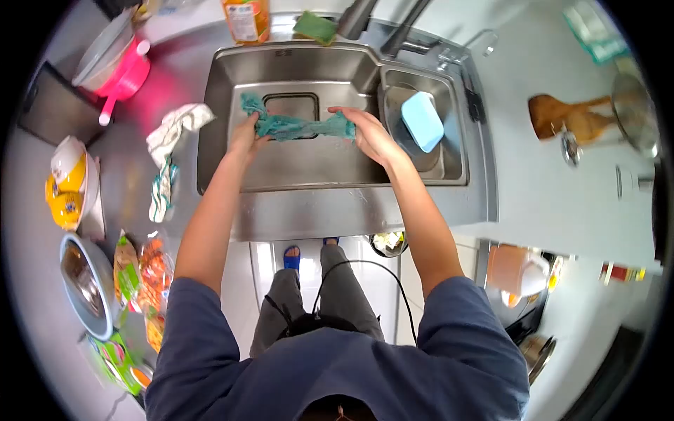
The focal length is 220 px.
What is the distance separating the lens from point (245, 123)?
0.370 meters

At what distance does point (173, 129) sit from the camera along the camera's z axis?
368 millimetres

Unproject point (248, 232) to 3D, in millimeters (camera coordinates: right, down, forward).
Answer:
(-247, 59, 558)

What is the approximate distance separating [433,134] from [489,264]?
0.451m

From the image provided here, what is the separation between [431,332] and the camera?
0.771ft

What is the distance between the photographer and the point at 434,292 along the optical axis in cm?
28.5

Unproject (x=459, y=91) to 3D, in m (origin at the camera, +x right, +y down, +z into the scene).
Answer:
(0.386, -0.383, 0.532)

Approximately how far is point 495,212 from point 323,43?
68.3 centimetres

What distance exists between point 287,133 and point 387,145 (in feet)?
0.636

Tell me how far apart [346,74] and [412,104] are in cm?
24.5

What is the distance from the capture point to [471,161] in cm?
54.9

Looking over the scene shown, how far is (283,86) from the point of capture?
2.029ft

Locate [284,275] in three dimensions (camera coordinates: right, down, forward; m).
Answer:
(-0.206, 0.249, 0.798)

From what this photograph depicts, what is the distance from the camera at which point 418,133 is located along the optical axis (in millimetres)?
554

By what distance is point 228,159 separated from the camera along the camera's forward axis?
337mm

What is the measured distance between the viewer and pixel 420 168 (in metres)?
0.586

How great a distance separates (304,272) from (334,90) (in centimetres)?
168.5
